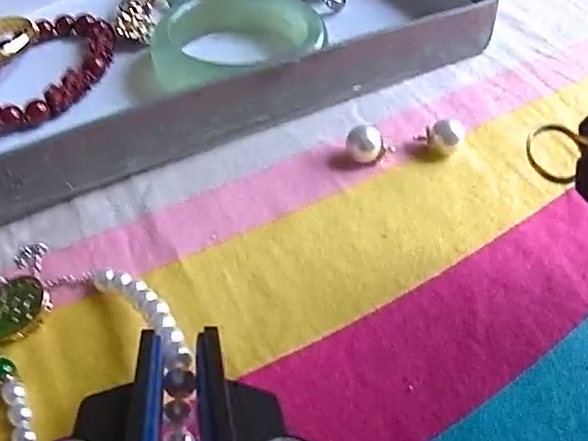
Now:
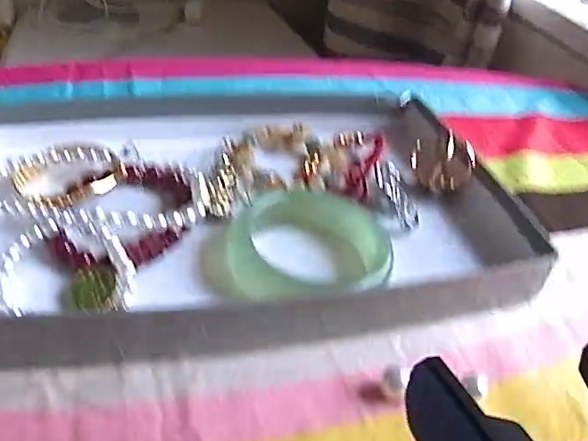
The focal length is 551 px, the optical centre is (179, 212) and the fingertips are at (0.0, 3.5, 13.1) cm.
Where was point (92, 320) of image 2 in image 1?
[28, 154]
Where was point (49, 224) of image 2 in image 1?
out of view
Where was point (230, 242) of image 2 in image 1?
[154, 54]
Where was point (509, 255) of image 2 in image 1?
[447, 7]
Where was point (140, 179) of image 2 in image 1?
[53, 32]
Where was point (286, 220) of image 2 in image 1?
[209, 28]
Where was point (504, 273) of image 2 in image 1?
[447, 19]
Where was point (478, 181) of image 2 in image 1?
out of view
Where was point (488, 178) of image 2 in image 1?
out of view
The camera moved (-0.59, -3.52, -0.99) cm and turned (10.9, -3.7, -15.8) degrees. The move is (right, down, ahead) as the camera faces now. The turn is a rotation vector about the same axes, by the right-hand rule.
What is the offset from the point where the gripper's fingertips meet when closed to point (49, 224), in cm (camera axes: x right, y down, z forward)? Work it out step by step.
Match in image 1: out of view, so can't triangulate
Estimated depth ≈ 25.5 cm
Right of the camera = (x - centre x) * depth / focal length = (49 - 179) * 25.5 / 551 = -6.0 cm
Down from the camera = (y - centre y) * depth / focal length = (224 - 212) * 25.5 / 551 = 0.6 cm
Offset = (right, down, depth) - fingertips = (-6.0, 0.6, 25.5) - (0.0, 3.5, 13.1) = (-6.0, -2.9, 12.4) cm
Between the fingers? no
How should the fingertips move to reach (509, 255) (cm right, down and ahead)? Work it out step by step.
Match in image 1: (447, 7)
Lens distortion: too large to triangulate
Estimated depth ≈ 26.0 cm
Right of the camera ≈ 17.9 cm
Down from the camera ≈ 2.3 cm
Offset = (right, down, depth) - fingertips = (17.9, 2.3, 26.0) - (0.0, 3.5, 13.1) = (17.9, -1.2, 12.9) cm
Between the fingers? no
